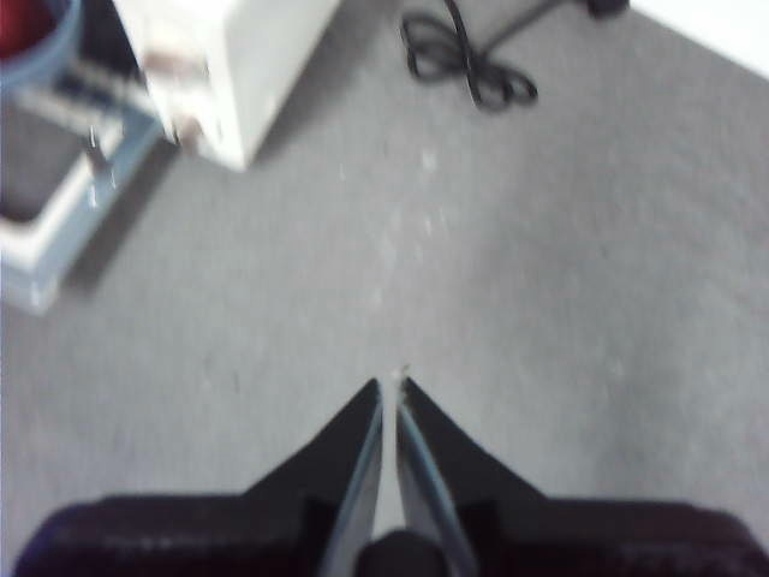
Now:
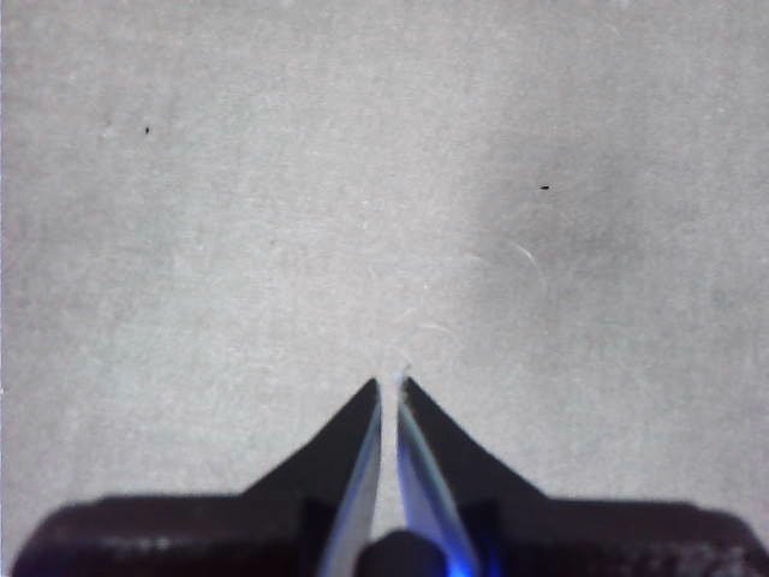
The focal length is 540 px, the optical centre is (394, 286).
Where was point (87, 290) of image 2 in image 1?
hidden
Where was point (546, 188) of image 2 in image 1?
hidden
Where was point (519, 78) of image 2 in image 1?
[528, 414]
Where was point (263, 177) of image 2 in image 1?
hidden
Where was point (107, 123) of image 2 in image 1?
[210, 369]
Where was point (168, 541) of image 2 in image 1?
on the gripper
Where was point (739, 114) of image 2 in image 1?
[677, 487]
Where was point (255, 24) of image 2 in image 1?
[346, 314]
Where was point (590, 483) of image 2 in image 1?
out of view
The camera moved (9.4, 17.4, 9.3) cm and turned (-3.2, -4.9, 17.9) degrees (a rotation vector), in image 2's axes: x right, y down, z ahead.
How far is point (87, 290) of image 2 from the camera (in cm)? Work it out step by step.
In image 1: hidden, so can't triangulate
Depth: about 31.1 cm
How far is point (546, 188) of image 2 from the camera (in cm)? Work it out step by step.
In image 1: hidden, so can't triangulate
Depth: about 34.5 cm
